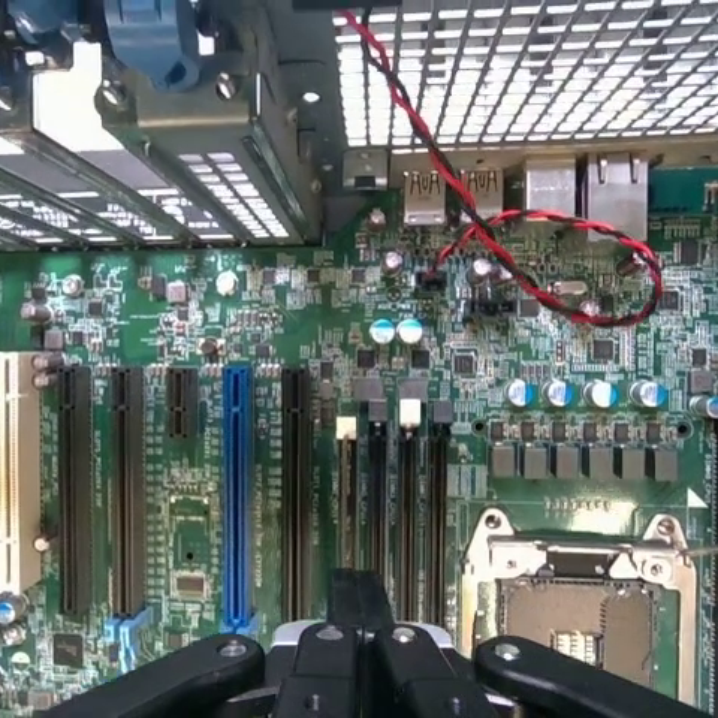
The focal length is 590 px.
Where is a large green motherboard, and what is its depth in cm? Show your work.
Location: (216, 365)
Endpoints: (41, 446), (715, 438)
Apparent size = sqrt((715 - 41)^2 + (446 - 438)^2) = 674 px
Real size: about 23.8 cm
Distance = focal length * real size / apparent size = 590 * 23.8 / 674 = 20.8 cm
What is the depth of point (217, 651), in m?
0.10
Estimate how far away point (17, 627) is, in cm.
22.3
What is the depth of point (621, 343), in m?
0.20
